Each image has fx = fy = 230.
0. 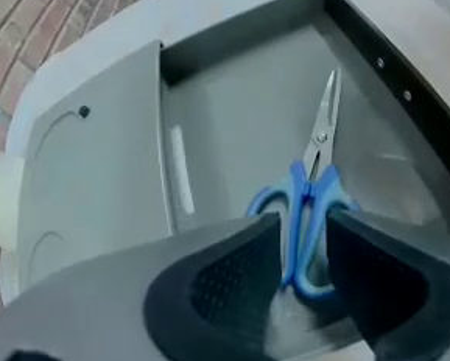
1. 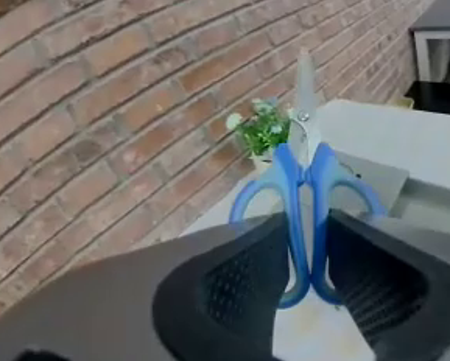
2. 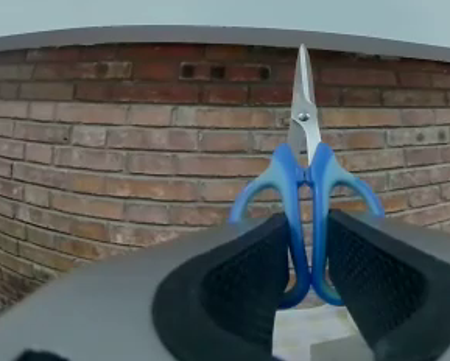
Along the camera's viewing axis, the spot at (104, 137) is 63.1 centimeters out.
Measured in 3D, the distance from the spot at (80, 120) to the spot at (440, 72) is 108.0 centimeters.
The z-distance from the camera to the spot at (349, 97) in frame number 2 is 52.3 centimeters.
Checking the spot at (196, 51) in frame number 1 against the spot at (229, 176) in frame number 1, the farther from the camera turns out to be the spot at (229, 176) in frame number 1.
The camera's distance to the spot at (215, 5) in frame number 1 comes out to 40.4 centimeters.
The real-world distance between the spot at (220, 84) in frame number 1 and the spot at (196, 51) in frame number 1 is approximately 8.6 centimeters.
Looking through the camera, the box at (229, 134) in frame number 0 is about 19.0 centimeters away.
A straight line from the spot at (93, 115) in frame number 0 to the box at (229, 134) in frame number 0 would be 11.3 centimeters long.
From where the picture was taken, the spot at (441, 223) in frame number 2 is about 53.4 centimeters away.
